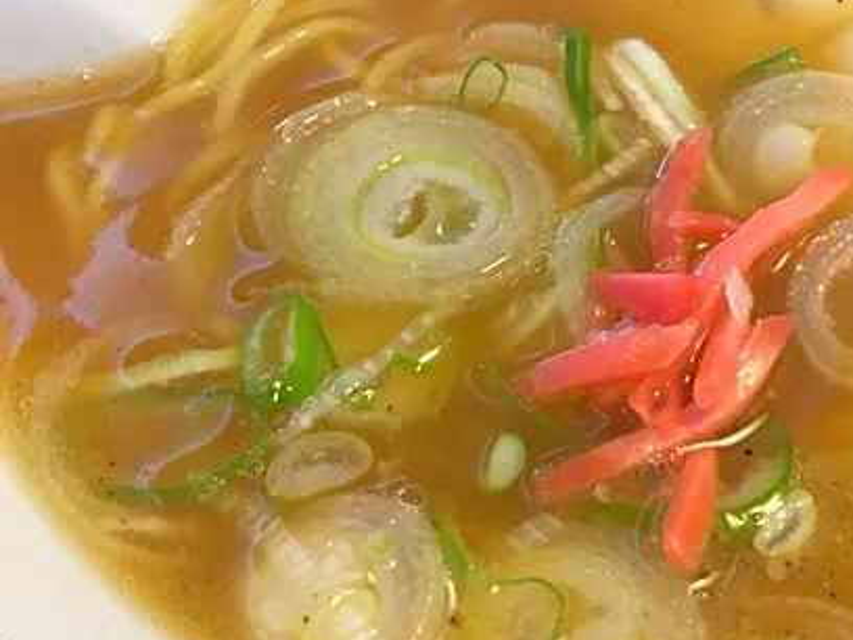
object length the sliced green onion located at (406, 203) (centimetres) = 3.2
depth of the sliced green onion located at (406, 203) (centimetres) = 27.3
